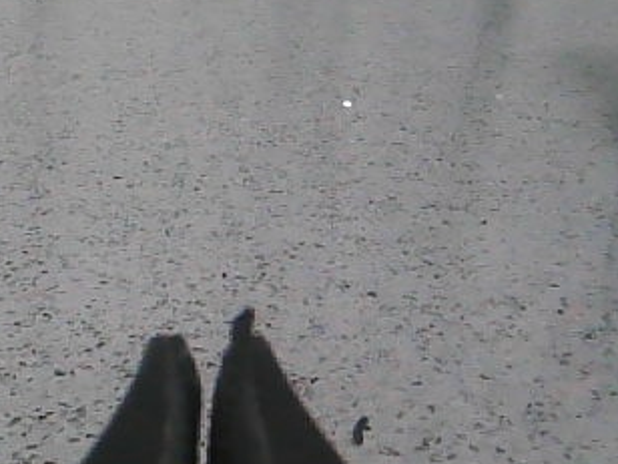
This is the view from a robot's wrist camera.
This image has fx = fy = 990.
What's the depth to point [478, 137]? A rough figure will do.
~42 centimeters
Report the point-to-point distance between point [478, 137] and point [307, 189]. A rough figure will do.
~9 centimeters
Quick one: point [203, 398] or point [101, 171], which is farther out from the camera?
point [101, 171]
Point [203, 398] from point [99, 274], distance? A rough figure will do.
~9 centimeters
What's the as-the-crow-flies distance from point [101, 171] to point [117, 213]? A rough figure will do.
~4 centimeters
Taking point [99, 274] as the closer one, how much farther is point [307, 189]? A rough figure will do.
~6 centimeters
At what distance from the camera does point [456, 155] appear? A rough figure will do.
~40 centimeters
